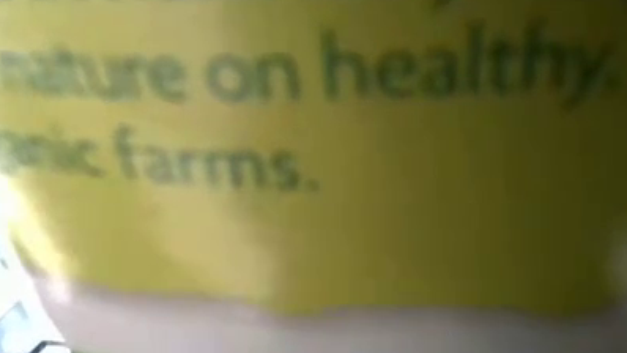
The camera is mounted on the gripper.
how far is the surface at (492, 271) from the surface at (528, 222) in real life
Around 0.6 centimetres, point to point.
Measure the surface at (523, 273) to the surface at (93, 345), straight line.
It's about 5.2 centimetres.
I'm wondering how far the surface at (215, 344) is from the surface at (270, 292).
My estimate is 0.9 centimetres.
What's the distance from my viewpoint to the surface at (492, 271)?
5.3 centimetres, roughly.
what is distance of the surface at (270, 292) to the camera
It's about 5.6 centimetres away.
